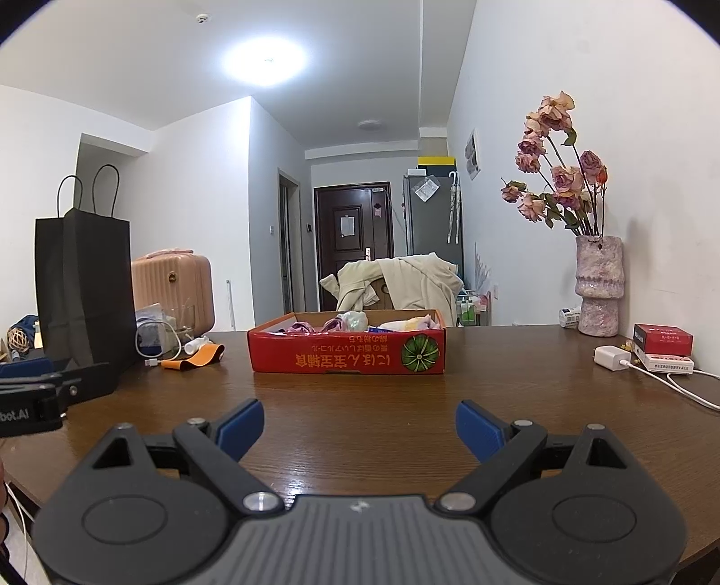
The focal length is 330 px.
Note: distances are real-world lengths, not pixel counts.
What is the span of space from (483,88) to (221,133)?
247.8cm

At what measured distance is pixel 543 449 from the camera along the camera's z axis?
77 mm

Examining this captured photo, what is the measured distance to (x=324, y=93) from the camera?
2.781 meters

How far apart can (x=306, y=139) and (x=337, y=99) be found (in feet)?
4.015

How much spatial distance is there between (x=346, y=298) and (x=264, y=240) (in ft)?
7.368

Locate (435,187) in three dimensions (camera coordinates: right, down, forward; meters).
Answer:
(0.714, -1.344, 3.020)

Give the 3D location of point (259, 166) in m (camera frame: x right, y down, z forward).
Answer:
(-1.054, -1.619, 3.025)

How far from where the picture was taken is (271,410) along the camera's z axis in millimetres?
399

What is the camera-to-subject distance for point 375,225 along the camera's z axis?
485.8cm

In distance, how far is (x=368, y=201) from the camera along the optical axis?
480.2cm

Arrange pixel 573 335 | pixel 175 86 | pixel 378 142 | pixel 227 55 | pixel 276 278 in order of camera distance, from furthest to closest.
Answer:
1. pixel 378 142
2. pixel 276 278
3. pixel 175 86
4. pixel 227 55
5. pixel 573 335

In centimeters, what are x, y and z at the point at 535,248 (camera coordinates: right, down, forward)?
(73.0, -32.2, 125.1)

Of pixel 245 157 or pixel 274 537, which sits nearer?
pixel 274 537

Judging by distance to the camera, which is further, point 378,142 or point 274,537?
point 378,142

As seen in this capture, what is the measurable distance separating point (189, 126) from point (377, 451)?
12.444 ft

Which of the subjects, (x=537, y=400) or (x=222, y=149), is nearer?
(x=537, y=400)

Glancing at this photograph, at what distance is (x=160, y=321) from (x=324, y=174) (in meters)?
4.702

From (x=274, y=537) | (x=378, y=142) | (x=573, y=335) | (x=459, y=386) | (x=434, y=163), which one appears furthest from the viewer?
(x=378, y=142)

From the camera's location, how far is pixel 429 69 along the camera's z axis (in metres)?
2.161

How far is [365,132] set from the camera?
3.930 m

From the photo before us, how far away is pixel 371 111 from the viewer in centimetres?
329.0

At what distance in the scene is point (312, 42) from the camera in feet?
6.171

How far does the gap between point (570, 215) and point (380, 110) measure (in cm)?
338.5
